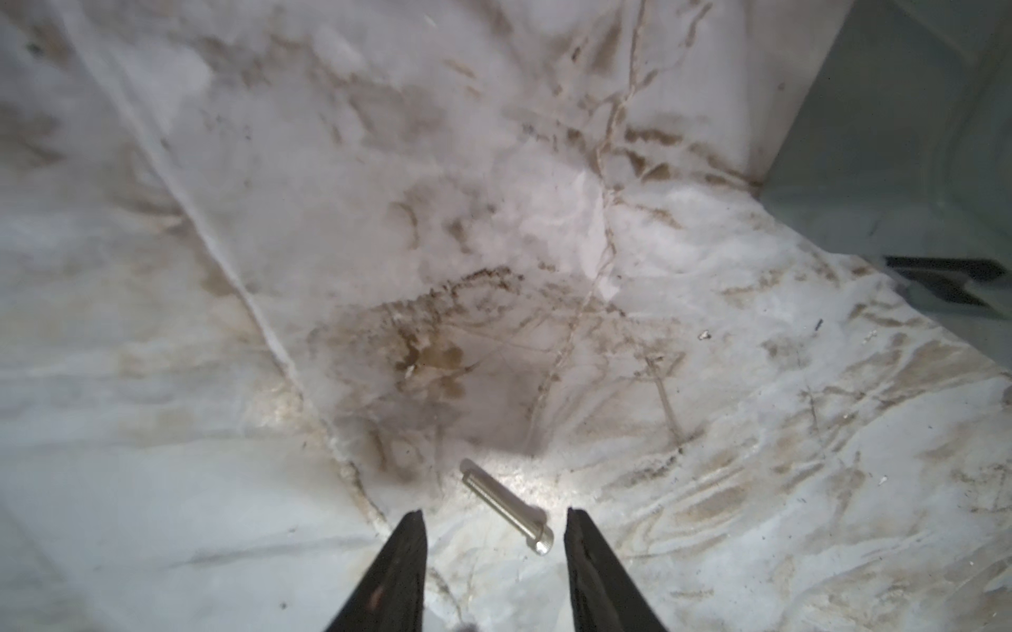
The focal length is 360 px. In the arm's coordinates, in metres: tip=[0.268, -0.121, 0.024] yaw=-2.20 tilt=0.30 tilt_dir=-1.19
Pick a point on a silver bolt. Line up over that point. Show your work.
Silver bolt: at (497, 496)
Where the gripper would land: (486, 492)
Error right in the image ≈ 0.003 m
Error up in the image ≈ -0.001 m
Image right, in the arm's axes = (cos(yaw), sin(yaw)) = (cos(-2.20), sin(-2.20)) = (-0.589, -0.808)
Image up, in the arm's axes = (-sin(yaw), cos(yaw)) = (0.808, -0.589)
Move = error right · image right + error up · image up = 0.003 · (-0.589, -0.808) + (-0.001) · (0.808, -0.589) = (-0.003, -0.002) m
New position = tip + move = (0.268, -0.121) + (-0.003, -0.002) = (0.265, -0.123) m
Distance to move = √((-0.003)² + (-0.002)²) = 0.004 m
Already lined up (within 0.02 m)? 0.004 < 0.02, so yes
